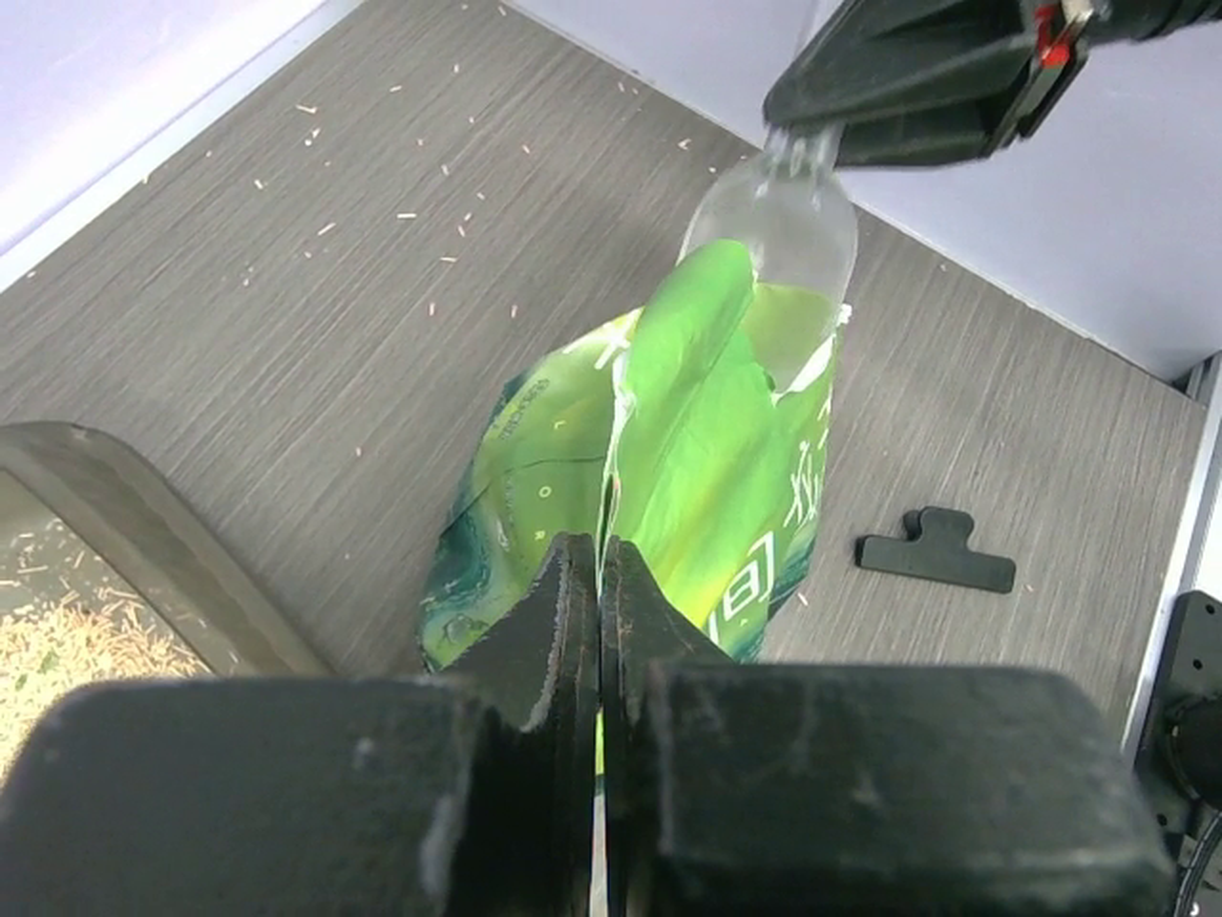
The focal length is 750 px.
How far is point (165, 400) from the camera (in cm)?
43.1
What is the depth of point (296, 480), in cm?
42.5
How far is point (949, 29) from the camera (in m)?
0.236
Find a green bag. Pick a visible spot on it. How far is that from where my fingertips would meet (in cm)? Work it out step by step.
Where the fingertips would meet: pixel (595, 554), depth ≈ 14.9 cm
Green bag: pixel (652, 434), depth ≈ 17.2 cm
Forward = object depth - fingertip depth = 17.2 - 14.9 = 2.3 cm
Right of the fingertips ≈ 1.2 cm
Down from the fingertips ≈ -2.5 cm
Straight-line distance = sqrt(forward^2 + right^2 + down^2) = sqrt(2.3^2 + 1.2^2 + (-2.5)^2) = 3.6 cm
